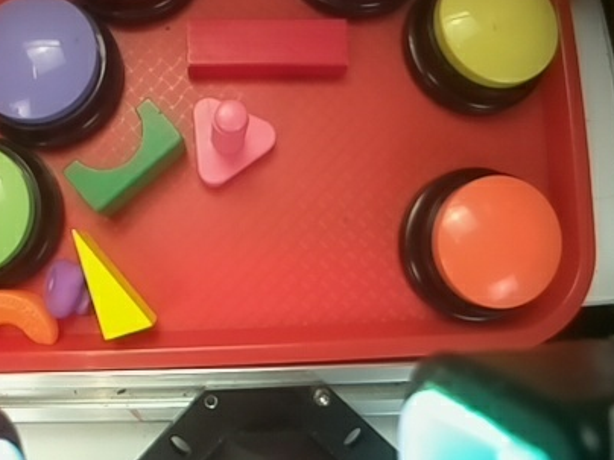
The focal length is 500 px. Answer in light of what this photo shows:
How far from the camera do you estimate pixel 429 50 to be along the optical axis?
0.302 meters

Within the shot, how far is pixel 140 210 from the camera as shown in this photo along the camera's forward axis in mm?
280

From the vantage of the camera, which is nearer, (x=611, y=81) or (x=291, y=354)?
(x=291, y=354)

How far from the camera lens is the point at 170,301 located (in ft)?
0.915

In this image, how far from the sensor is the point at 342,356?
28.5 cm

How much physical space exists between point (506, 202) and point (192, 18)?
0.208 m

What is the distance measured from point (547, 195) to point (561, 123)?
0.044 m

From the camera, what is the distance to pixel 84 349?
261 mm

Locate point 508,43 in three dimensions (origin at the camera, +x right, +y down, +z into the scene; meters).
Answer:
(0.113, -0.105, 0.298)

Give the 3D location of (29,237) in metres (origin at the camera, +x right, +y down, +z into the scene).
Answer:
(-0.145, 0.003, 0.246)

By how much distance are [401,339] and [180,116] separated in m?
0.181

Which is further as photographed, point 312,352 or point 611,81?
point 611,81

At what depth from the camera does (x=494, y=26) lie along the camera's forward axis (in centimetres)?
29.6

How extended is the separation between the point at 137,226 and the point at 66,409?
113 mm

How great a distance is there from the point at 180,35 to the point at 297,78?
0.074 metres

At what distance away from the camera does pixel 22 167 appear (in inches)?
9.79

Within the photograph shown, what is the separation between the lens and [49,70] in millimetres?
254

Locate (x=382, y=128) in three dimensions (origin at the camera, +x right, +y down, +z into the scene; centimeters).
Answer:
(4.5, -6.1, 31.1)

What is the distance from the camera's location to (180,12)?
296mm

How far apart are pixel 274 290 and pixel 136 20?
17.9cm
